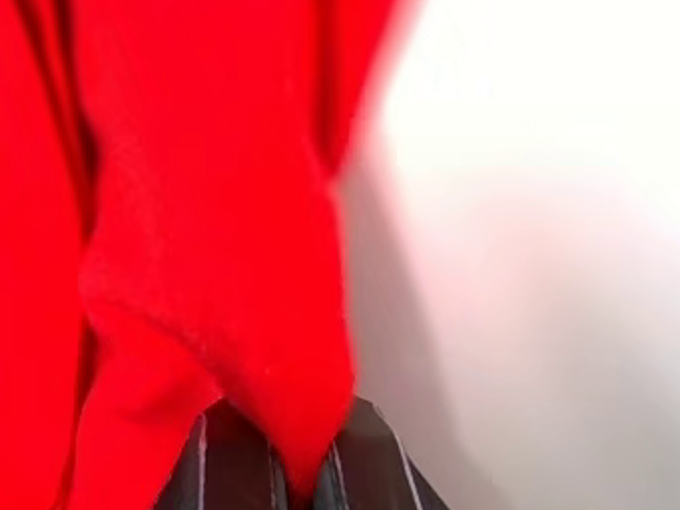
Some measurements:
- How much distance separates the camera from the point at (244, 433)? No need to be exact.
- 7 centimeters.
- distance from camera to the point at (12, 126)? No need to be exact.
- 14 centimeters.
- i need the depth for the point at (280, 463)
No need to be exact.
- 7 centimeters.
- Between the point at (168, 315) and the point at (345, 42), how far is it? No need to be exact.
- 4 centimeters.
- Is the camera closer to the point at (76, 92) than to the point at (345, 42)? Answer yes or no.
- No.
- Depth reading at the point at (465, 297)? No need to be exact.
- 10 centimeters.
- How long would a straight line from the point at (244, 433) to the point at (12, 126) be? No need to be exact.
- 10 centimeters.
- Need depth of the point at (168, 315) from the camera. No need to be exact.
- 9 centimeters.
